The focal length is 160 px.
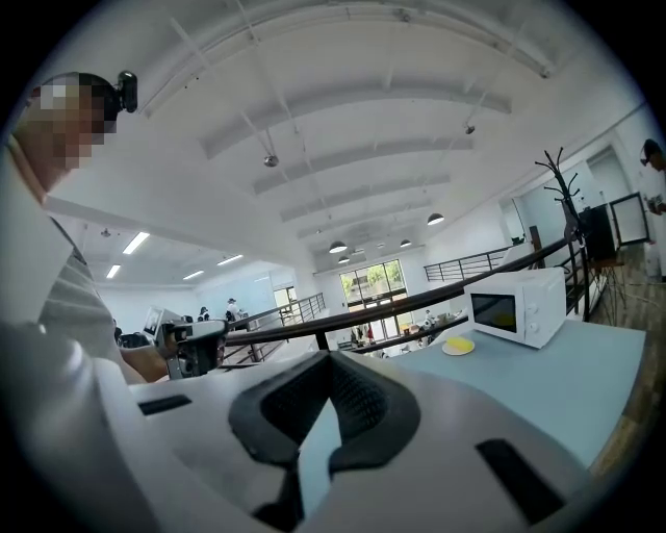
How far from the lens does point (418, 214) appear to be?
5938mm

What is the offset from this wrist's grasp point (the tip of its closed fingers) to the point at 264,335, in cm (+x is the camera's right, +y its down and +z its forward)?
(-42.2, 36.2, 80.0)

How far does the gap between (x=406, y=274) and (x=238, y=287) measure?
7091mm

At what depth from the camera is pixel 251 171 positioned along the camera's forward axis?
8.179ft

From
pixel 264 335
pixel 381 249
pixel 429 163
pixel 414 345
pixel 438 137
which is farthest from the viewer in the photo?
pixel 381 249

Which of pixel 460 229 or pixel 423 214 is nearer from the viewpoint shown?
pixel 460 229

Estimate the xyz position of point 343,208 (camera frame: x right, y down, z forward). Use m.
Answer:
(0.356, -1.951, 4.778)

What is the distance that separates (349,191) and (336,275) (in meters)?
3.99

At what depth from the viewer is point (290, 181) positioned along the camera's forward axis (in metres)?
3.04

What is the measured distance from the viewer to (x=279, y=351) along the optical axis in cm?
297.8

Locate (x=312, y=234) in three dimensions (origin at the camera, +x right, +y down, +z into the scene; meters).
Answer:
(-0.725, -1.286, 5.584)

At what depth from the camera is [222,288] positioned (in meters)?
5.27

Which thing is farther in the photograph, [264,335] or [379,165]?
[379,165]

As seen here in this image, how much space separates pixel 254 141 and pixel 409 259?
7.24m

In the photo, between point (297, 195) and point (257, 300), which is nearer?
point (297, 195)

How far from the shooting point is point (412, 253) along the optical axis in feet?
23.09

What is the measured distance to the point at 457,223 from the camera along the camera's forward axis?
450.4 centimetres

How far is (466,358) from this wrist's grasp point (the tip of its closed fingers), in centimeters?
72.3

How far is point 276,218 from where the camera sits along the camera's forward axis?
13.834 ft

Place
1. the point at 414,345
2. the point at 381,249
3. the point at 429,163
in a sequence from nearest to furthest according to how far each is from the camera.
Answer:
the point at 429,163 < the point at 414,345 < the point at 381,249

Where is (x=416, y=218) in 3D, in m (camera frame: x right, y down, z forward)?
(3.681, -2.284, 6.215)

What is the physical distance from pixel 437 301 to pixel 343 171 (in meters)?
3.46

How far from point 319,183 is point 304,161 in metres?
0.82

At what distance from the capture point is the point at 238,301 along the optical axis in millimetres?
5113

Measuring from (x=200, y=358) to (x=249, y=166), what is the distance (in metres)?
3.23

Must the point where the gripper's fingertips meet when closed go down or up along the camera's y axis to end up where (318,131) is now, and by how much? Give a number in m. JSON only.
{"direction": "up", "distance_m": 2.369}

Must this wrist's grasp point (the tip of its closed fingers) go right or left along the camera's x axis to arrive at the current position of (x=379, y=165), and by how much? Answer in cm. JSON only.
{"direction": "right", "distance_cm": 110.1}
